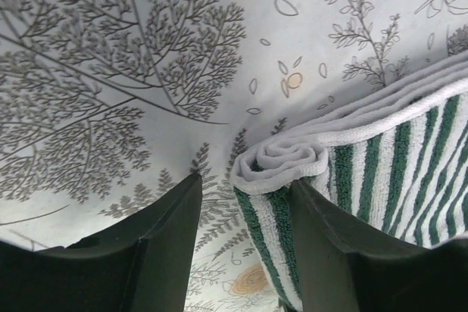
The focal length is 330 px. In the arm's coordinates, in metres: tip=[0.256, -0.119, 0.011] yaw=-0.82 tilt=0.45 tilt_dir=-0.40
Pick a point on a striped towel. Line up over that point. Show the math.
Striped towel: pixel (414, 155)
Where the gripper would land: (244, 182)
Gap right in the image ≈ 0.097 m
Gap up in the image ≈ -0.009 m (measured parallel to the ground, though from here the point appears above the landing spot)
Image right, in the arm's axes = (cos(yaw), sin(yaw)) = (cos(-0.82), sin(-0.82)) = (0.682, -0.731)
Image up, in the arm's axes = (-sin(yaw), cos(yaw)) = (0.731, 0.682)
Move = gap right * image right + gap up * image up = 0.097 * (0.682, -0.731) + (-0.009) * (0.731, 0.682) = (0.060, -0.077) m
Goal = tip + move = (0.256, -0.119) + (0.060, -0.077) = (0.316, -0.196) m
Length of the move = sqrt(0.060^2 + (-0.077)^2) = 0.098 m
Lined up before moving (within 0.02 m)? 0.098 >= 0.02, so no
